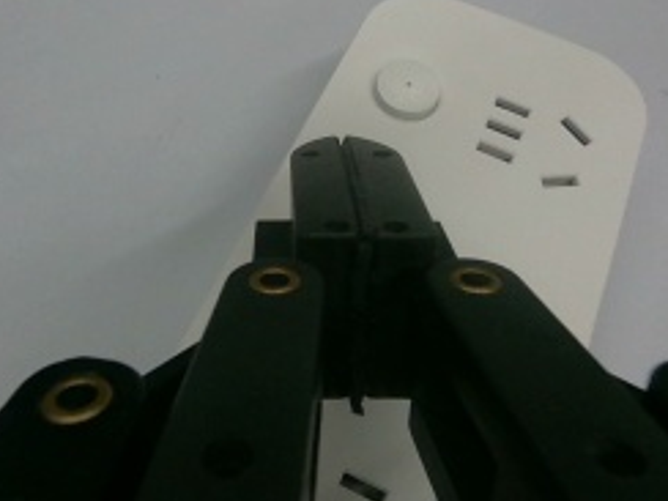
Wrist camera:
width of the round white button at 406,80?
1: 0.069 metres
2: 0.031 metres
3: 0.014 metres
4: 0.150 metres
3
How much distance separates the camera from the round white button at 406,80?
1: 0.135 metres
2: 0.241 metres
1
